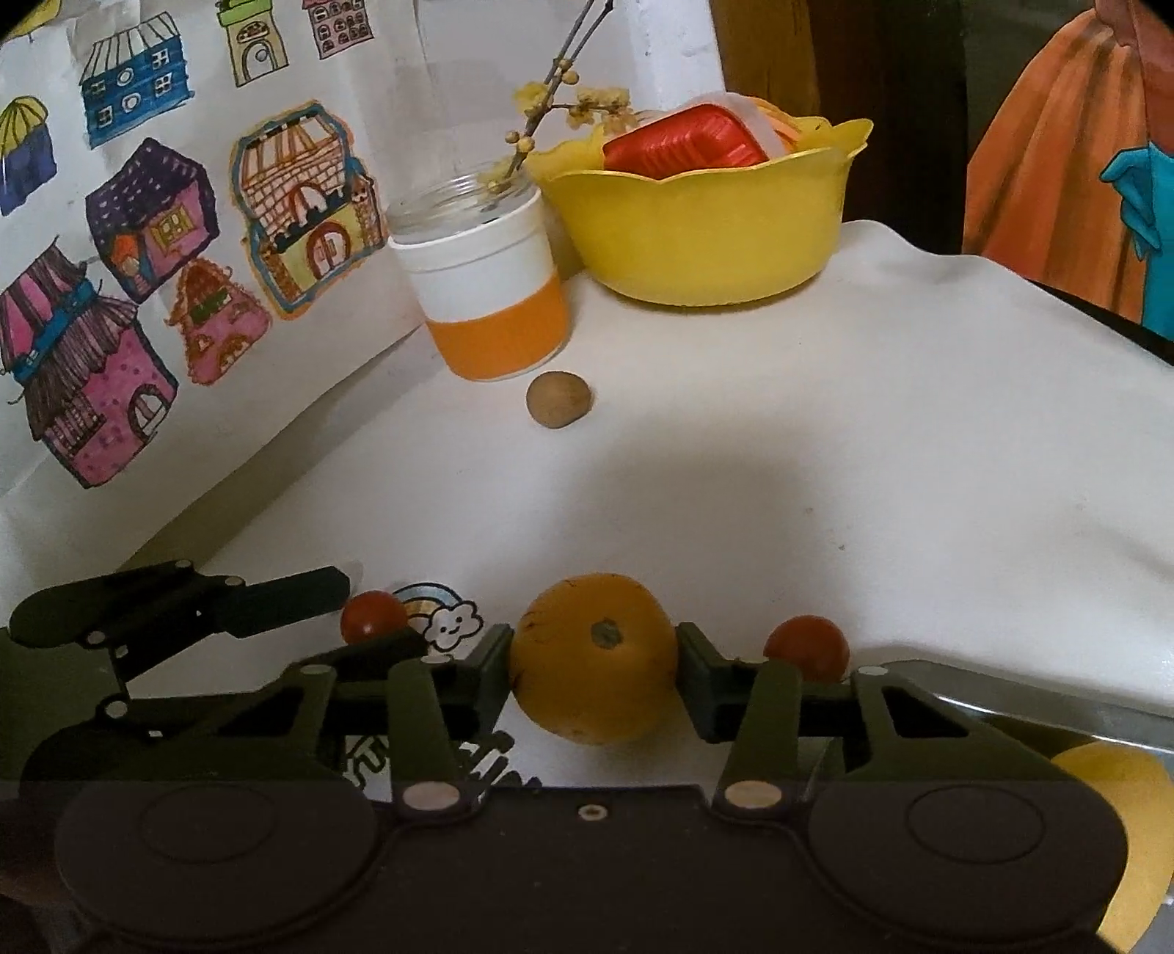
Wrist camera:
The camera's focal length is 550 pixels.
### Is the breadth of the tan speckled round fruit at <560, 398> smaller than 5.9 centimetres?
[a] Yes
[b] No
[a] Yes

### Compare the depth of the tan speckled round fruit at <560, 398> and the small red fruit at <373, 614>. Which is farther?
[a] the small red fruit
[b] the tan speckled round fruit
[b] the tan speckled round fruit

